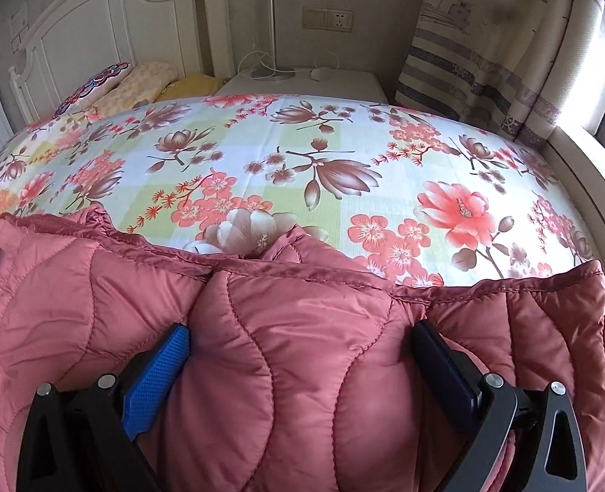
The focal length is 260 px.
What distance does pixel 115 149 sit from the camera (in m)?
0.257

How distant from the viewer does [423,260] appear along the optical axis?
6.47 inches

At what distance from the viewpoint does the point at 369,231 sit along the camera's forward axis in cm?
17.8

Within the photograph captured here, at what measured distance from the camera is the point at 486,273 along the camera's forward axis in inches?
6.18

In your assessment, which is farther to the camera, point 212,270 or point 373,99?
point 373,99

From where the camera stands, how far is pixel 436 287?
0.411 ft

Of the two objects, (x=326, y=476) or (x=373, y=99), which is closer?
(x=326, y=476)

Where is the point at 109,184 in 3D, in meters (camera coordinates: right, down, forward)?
(-0.202, -0.066, 0.215)

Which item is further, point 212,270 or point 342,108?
point 342,108

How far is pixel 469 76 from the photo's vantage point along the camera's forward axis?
1.477ft

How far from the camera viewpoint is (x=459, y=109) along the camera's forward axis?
1.624ft

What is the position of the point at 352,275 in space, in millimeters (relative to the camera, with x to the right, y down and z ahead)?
(23, 13, 118)

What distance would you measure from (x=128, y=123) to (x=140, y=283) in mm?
322

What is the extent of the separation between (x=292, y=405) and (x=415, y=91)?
0.769 metres

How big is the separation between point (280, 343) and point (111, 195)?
0.746 feet

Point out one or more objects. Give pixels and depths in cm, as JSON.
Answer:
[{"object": "pillows", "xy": [129, 84], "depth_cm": 65.5}, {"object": "floral-sheeted bed", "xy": [300, 163], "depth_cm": 22.2}]

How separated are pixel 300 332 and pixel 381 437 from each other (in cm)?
5.4

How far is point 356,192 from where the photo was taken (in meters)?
0.201
